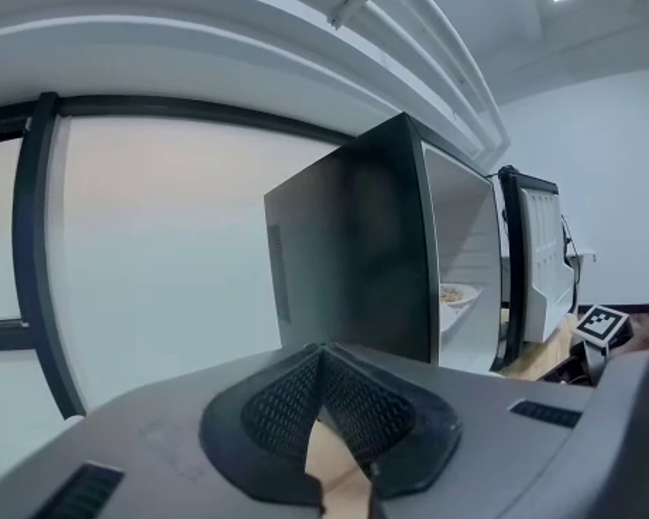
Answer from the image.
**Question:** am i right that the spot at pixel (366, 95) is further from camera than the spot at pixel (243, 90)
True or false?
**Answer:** True.

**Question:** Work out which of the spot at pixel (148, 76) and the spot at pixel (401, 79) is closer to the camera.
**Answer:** That would be the spot at pixel (148, 76).

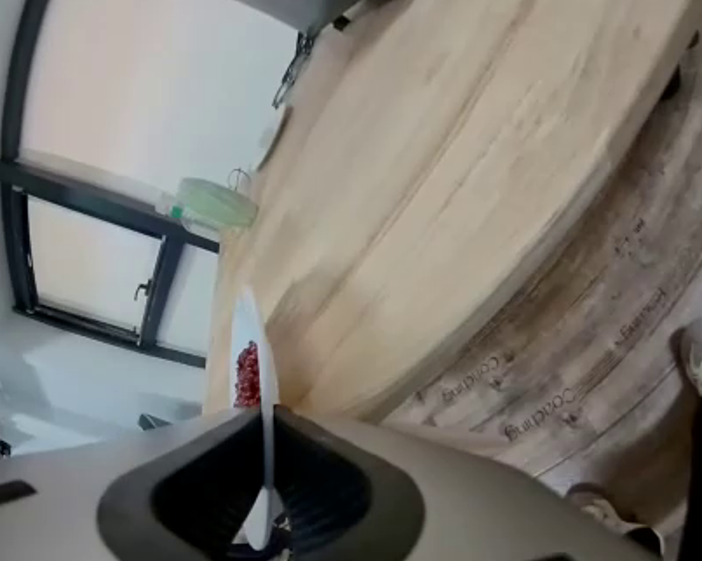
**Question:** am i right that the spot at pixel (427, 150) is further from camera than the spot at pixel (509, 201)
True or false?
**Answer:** True.

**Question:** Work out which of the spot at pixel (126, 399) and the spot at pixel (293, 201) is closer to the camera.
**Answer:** That would be the spot at pixel (293, 201).

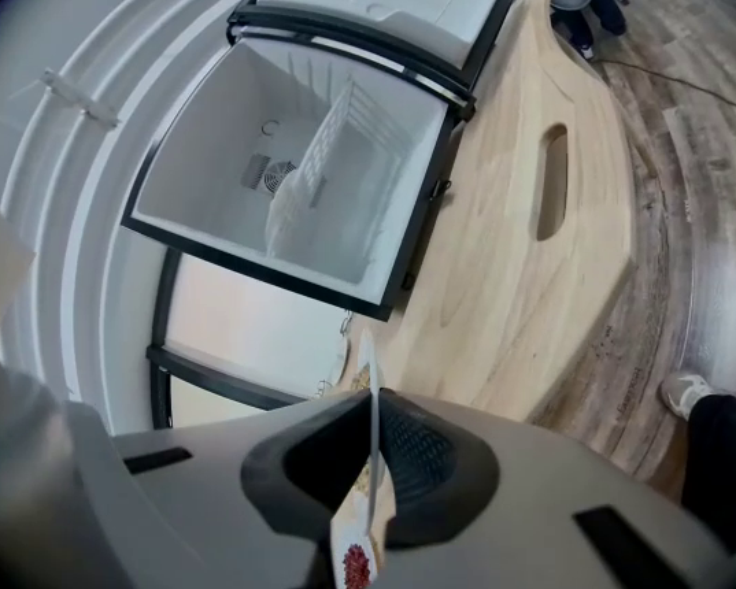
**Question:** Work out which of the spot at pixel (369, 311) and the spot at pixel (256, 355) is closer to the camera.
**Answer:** That would be the spot at pixel (369, 311).

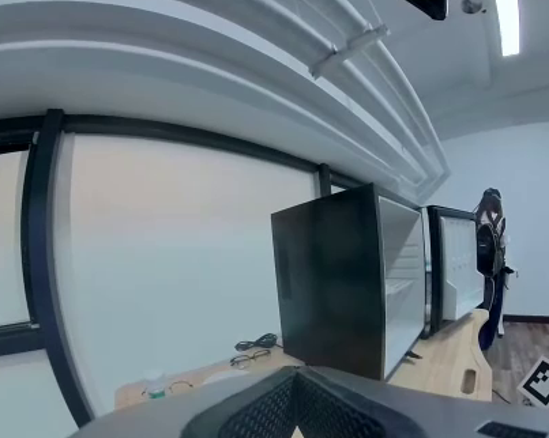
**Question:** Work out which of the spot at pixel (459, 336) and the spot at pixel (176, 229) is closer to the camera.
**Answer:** That would be the spot at pixel (459, 336).

